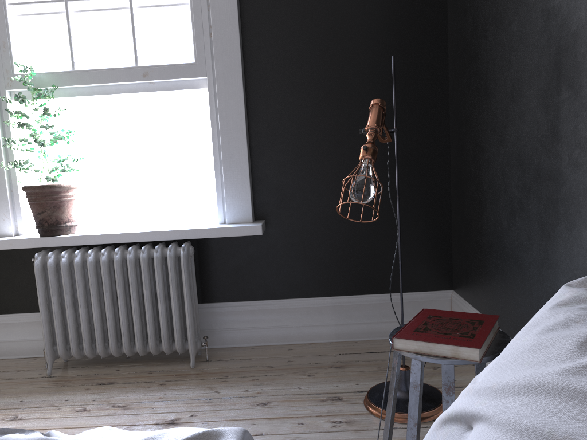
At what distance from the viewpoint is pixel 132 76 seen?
3392 mm

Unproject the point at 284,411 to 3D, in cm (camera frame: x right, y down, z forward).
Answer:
(-5, 96, 268)

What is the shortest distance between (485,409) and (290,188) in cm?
281

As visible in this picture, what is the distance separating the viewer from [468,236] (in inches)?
128

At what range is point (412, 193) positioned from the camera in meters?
3.57

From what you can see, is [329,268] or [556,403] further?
[329,268]

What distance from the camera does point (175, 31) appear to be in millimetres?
3375

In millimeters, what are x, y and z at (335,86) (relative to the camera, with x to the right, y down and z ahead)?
(285, -984, 3486)

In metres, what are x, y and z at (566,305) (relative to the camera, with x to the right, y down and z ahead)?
(0.52, 0.14, 0.96)

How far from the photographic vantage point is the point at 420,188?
11.7 feet

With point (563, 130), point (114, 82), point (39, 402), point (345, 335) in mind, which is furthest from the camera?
point (345, 335)

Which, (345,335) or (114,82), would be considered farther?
(345,335)

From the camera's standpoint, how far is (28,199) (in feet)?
11.0

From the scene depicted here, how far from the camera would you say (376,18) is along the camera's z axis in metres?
3.42

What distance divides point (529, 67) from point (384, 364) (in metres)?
1.91

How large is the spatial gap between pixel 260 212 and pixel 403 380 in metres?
1.55

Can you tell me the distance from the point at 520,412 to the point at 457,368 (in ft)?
8.05

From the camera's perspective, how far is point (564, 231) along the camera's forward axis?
2.03 metres

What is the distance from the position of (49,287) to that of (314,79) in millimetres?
2284

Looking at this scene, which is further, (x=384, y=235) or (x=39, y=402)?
(x=384, y=235)

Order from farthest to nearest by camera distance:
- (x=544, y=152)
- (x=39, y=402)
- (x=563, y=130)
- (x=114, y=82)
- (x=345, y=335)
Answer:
(x=345, y=335)
(x=114, y=82)
(x=39, y=402)
(x=544, y=152)
(x=563, y=130)

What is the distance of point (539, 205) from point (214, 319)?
7.64 feet

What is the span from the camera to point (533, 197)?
90.2 inches
